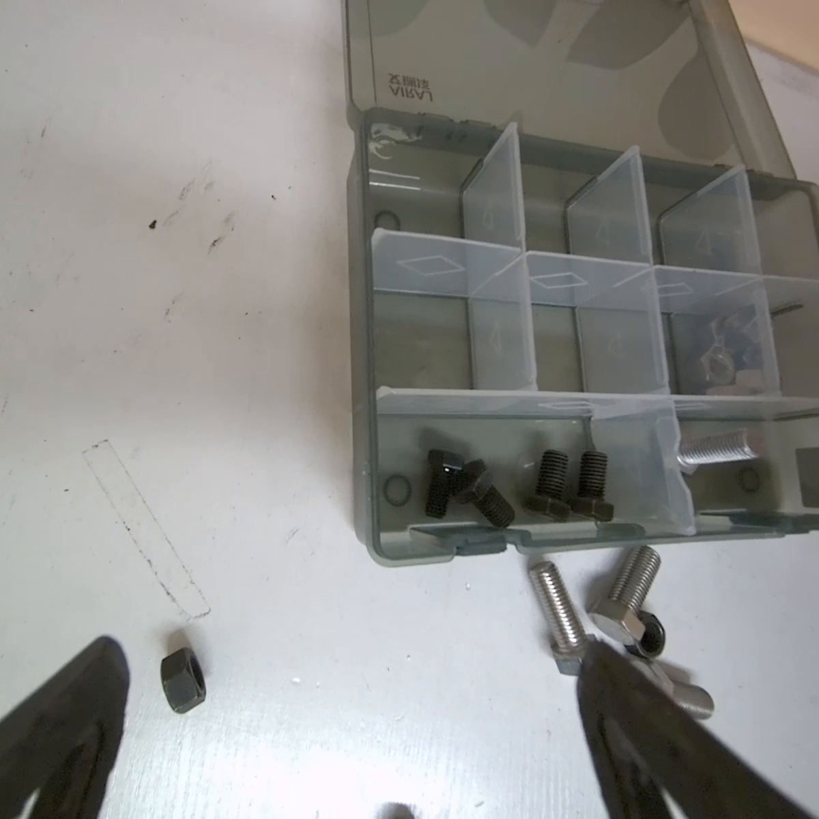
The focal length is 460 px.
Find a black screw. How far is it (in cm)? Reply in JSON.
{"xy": [443, 462], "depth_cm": 23.5}
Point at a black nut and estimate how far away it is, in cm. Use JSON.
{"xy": [179, 669], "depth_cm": 19.0}
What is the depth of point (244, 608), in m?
0.216
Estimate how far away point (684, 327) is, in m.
0.294
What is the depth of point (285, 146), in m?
0.259
